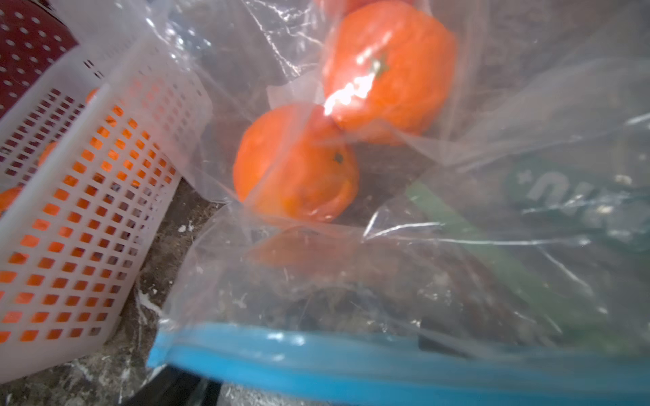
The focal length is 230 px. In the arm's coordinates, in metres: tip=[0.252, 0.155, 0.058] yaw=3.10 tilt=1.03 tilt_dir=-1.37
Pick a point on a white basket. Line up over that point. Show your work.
White basket: pixel (91, 205)
Where the gripper would land: (356, 334)
Gap right in the picture: about -0.186 m
Gap up in the picture: about 0.081 m
Picture right, in the arm's axes = (cos(yaw), sin(yaw)) = (cos(3.10), sin(3.10)) = (-0.999, 0.042)
Picture up, in the arm's axes = (-sin(yaw), cos(yaw)) = (-0.042, -0.999)
Move = gap right * picture right + gap up * picture up = -0.186 * (-0.999, 0.042) + 0.081 * (-0.042, -0.999) = (0.182, -0.089) m
Target = tip + move = (0.252, 0.155) + (0.182, -0.089) = (0.434, 0.066) m
Length of the move = sqrt(0.182^2 + (-0.089)^2) = 0.203 m
Lined up already (within 0.02 m)? 0.203 >= 0.02, so no
